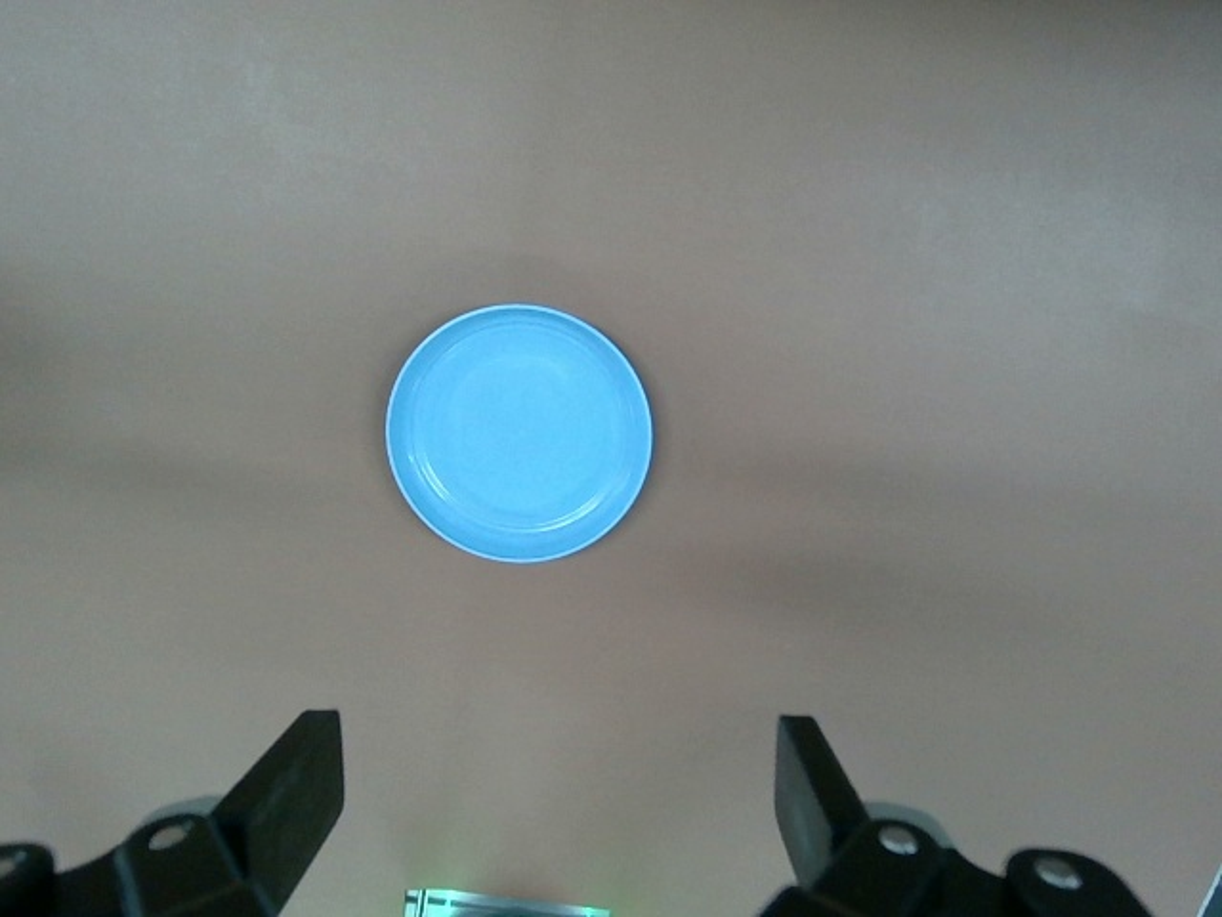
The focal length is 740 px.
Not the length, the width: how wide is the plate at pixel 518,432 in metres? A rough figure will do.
About 0.20 metres
